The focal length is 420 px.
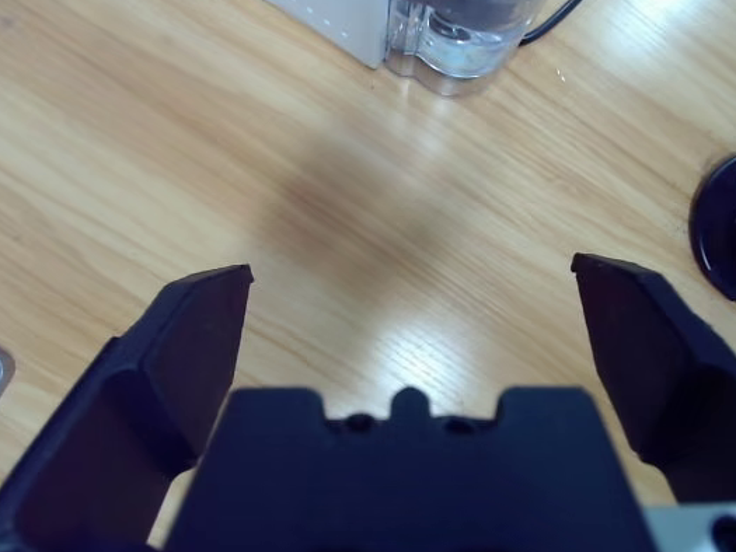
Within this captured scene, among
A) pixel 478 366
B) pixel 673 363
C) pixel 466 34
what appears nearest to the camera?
pixel 673 363

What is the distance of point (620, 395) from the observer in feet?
0.299

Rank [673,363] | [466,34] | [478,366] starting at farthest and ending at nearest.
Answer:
[478,366] → [466,34] → [673,363]

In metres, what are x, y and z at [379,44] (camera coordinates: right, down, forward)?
(0.007, -0.133, 0.244)

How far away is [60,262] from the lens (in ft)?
0.880

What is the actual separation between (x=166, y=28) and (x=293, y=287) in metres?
0.179

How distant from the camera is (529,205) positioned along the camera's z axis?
271mm

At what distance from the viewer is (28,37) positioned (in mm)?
273

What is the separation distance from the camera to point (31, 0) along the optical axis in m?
0.274

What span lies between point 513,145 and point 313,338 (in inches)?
7.20

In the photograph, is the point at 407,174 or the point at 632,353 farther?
the point at 407,174

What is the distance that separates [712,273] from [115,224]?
1.274 feet

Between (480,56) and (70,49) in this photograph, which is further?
(70,49)

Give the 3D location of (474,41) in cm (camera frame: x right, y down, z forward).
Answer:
(5.4, -12.0, 21.2)

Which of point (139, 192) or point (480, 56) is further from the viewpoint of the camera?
point (139, 192)

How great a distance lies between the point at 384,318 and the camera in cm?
26.8

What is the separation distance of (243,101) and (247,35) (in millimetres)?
42

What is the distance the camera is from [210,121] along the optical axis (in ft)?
0.893

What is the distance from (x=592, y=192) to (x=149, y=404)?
0.928 feet

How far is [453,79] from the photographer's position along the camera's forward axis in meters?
0.250

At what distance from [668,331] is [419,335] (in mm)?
196

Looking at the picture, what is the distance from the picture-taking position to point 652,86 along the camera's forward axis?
0.898 feet

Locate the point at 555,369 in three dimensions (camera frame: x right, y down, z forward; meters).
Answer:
(0.126, 0.063, 0.267)
